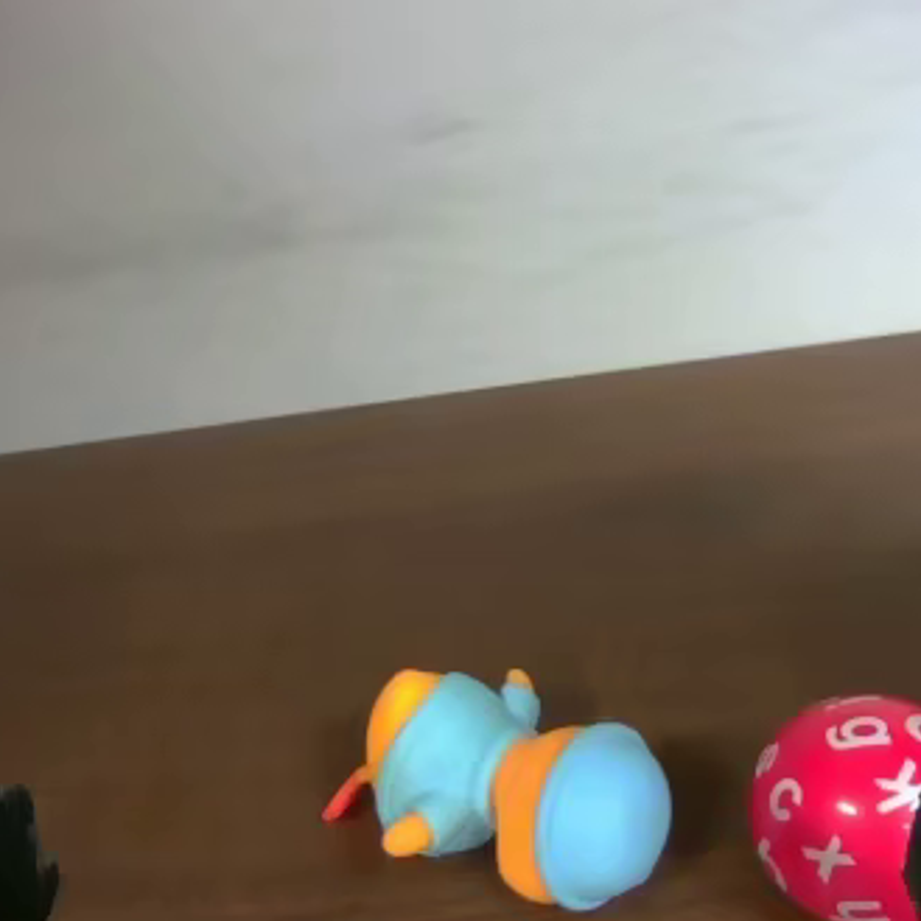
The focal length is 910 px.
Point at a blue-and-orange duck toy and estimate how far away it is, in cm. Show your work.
Location: (474, 779)
Opposite edges: (369, 721), (655, 857)
Span in the image = sqrt((655 - 369)^2 + (857 - 721)^2) = 317 px
Real span: about 10.2 cm
Depth = focal length * real span / span in the image = 910 * 10.2 / 317 = 29.3 cm
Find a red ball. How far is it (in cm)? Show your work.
Location: (849, 765)
Opposite edges: (807, 908), (910, 702)
Span in the image = sqrt((910 - 807)^2 + (908 - 702)^2) = 230 px
Real span: about 6.2 cm
Depth = focal length * real span / span in the image = 910 * 6.2 / 230 = 24.5 cm
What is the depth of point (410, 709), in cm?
29.6
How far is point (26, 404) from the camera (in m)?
0.638
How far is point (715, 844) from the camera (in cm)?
28.5
